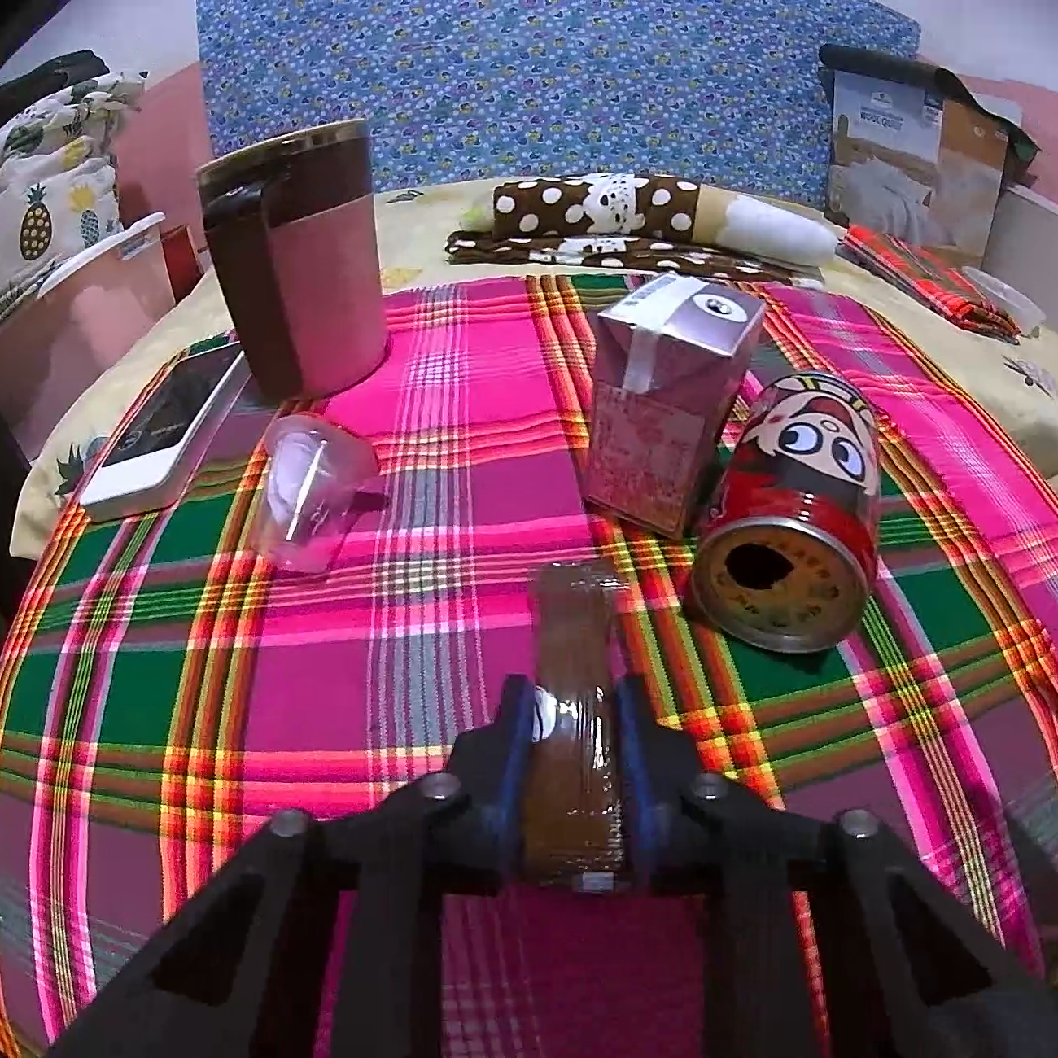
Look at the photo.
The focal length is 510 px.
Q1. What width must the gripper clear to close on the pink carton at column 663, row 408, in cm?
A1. I'd estimate 4 cm.

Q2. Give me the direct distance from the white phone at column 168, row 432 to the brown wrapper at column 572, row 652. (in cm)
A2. Roughly 23 cm in a straight line.

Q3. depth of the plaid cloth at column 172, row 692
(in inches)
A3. 5 in.

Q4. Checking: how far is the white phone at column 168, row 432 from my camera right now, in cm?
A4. The white phone at column 168, row 432 sits about 19 cm away.

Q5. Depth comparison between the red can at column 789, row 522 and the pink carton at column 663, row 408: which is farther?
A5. The pink carton is farther.

